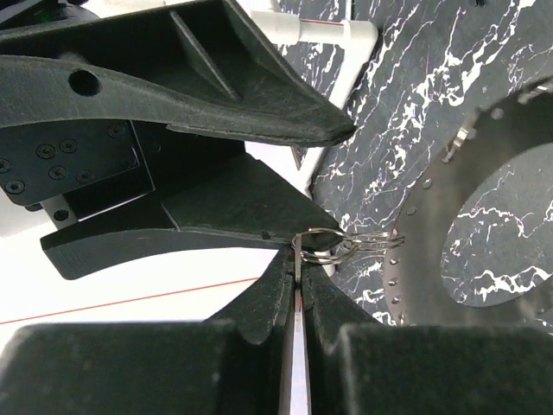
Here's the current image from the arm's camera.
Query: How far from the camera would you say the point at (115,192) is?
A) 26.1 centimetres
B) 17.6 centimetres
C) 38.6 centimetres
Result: B) 17.6 centimetres
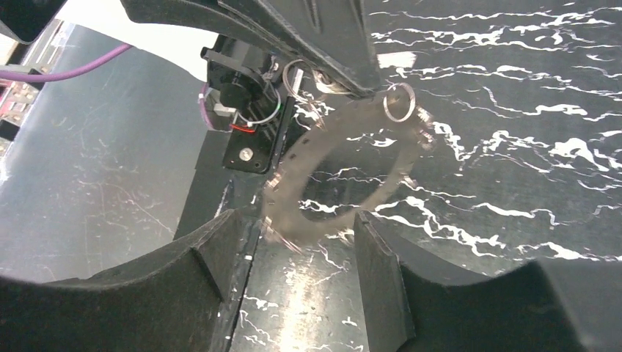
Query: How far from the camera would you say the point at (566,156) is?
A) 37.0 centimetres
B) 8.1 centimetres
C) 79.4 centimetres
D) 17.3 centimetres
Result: A) 37.0 centimetres
